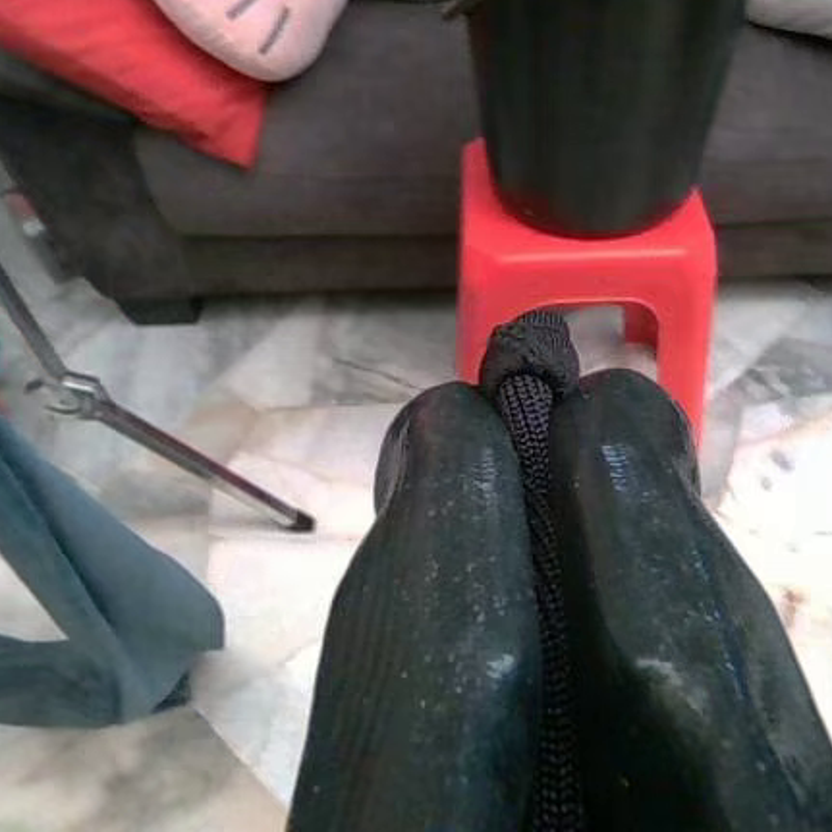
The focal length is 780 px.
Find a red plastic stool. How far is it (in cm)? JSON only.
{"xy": [659, 273], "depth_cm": 80.3}
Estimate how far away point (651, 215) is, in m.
0.790
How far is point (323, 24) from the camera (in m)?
1.008
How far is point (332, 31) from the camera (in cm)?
106.1
